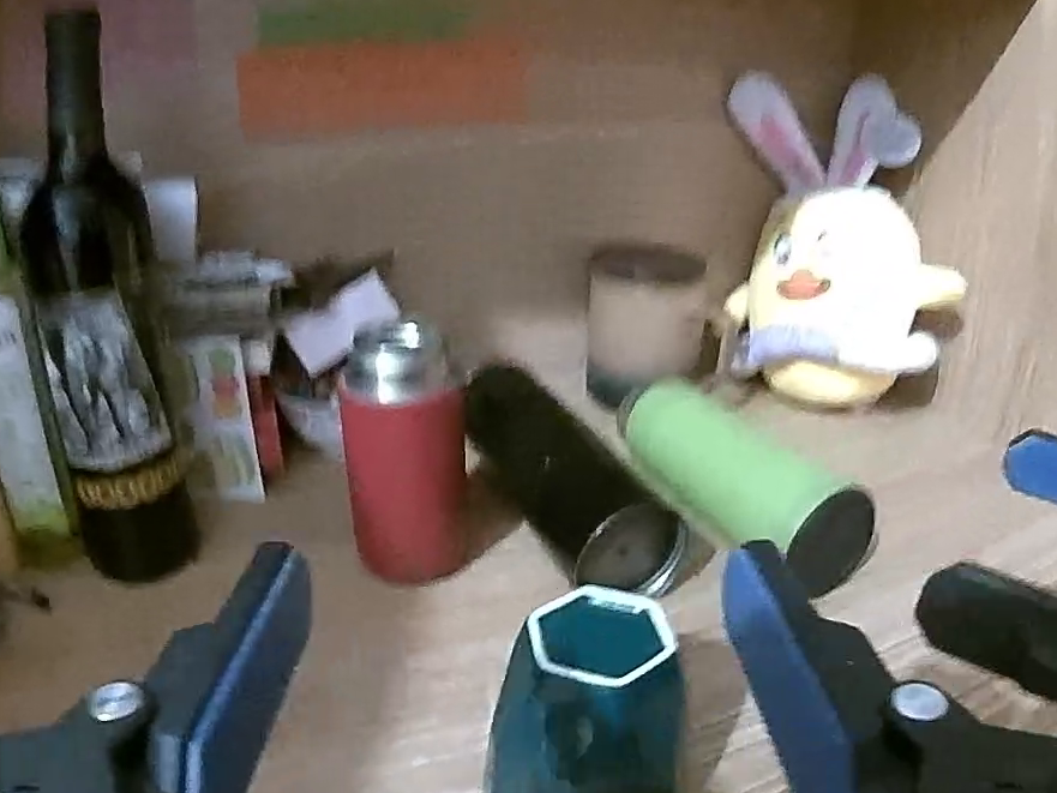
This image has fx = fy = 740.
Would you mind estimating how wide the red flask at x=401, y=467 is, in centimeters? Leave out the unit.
6.0

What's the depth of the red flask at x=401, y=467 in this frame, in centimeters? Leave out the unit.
34.2

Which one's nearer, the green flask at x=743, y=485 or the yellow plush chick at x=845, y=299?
green flask

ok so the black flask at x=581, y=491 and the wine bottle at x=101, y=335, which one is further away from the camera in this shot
black flask

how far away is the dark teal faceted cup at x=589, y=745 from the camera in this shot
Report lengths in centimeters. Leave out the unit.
19.4

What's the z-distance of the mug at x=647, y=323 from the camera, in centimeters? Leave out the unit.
52.6

